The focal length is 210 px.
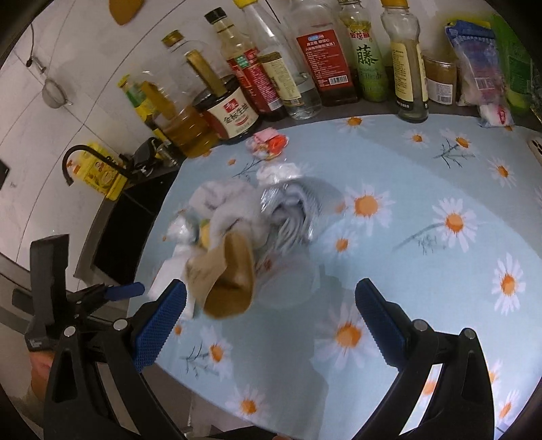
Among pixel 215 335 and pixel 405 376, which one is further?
pixel 215 335

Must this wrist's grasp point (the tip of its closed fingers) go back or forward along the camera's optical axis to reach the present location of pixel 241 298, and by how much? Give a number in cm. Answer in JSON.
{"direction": "forward", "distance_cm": 4.1}

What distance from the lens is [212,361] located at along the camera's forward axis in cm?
20.1

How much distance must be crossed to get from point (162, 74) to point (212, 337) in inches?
17.58

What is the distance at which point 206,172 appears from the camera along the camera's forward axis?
384mm

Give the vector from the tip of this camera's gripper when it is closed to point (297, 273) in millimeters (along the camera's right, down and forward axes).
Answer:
(29, 15, 82)

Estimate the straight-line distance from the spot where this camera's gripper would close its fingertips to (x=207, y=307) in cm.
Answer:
6.8

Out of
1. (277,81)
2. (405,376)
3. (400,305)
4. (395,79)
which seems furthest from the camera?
(277,81)

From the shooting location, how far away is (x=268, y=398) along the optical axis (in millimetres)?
156

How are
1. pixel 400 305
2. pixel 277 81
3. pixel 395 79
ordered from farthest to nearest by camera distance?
pixel 277 81, pixel 395 79, pixel 400 305

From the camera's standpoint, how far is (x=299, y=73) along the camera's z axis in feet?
0.84

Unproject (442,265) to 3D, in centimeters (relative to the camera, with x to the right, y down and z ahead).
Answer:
(16.4, 3.9, 14.2)

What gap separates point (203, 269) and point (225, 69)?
0.36m

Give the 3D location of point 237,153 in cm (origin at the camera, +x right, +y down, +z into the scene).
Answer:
(-5.7, -13.2, 36.6)

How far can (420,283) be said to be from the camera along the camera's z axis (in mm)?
148

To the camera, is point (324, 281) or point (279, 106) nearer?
point (324, 281)

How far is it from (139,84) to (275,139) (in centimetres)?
38.7

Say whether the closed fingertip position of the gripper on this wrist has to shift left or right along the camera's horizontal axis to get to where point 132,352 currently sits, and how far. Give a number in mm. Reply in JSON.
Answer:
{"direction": "left", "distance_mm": 52}

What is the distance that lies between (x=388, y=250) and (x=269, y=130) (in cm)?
22.8

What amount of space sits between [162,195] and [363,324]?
644mm

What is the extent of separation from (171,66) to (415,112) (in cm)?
42.2

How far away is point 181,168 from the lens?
446 mm

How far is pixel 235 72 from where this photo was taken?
280 mm

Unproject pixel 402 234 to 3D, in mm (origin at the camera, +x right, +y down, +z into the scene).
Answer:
(134, 10, 177)

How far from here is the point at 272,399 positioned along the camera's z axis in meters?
0.15

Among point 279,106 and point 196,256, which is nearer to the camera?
point 196,256

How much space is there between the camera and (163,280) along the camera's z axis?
0.641ft
